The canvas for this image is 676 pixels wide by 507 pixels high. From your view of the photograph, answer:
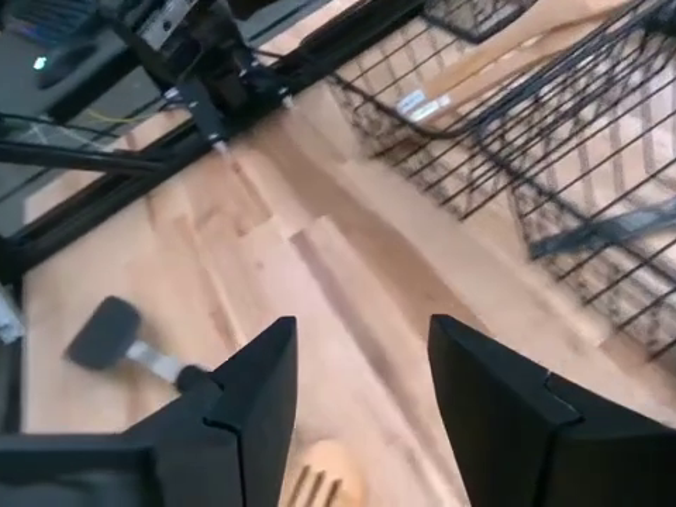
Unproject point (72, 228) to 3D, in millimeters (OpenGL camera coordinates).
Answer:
(-358, 33, -606)

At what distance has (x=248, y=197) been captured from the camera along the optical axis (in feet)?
1.752

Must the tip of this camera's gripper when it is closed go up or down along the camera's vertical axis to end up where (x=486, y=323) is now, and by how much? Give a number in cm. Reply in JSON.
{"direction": "down", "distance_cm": 3.4}

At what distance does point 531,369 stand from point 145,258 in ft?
1.725

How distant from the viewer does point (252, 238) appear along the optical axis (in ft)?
1.605

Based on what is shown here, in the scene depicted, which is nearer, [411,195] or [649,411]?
[649,411]

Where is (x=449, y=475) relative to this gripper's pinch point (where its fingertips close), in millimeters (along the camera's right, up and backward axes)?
(63, -123, -184)

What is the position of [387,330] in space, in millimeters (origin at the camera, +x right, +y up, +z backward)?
(40, -62, -370)

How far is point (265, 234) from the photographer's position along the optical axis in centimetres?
48.8

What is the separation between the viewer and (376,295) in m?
0.394

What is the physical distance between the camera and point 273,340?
0.294ft

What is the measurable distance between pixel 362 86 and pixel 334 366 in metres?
0.373

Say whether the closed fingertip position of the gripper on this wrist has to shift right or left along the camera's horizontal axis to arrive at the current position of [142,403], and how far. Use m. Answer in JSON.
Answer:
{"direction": "left", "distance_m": 0.185}

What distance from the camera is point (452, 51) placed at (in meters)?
0.557

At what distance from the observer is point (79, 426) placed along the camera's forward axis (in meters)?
0.419

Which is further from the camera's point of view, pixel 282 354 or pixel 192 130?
pixel 192 130

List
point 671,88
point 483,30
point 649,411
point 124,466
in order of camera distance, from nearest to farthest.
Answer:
point 124,466, point 649,411, point 671,88, point 483,30

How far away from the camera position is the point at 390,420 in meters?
0.327

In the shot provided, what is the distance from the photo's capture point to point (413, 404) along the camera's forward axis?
327 millimetres

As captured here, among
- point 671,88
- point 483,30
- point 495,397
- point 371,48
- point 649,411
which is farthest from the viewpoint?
point 371,48

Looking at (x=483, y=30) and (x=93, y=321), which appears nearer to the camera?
(x=93, y=321)

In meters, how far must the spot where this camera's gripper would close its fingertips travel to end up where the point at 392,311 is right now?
0.273

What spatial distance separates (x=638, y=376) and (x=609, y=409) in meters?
0.277

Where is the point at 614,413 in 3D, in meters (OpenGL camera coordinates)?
(0.038, -0.022, -0.063)

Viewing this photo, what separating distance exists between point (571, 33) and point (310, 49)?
1.242 ft

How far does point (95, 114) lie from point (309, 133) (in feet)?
1.834

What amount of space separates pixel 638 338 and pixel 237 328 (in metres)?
0.315
